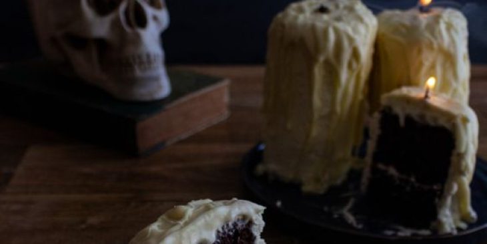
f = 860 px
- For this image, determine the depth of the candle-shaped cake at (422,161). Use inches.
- 27.6 in
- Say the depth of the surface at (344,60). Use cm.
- 72.4 cm
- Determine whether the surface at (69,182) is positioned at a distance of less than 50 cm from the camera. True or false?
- false
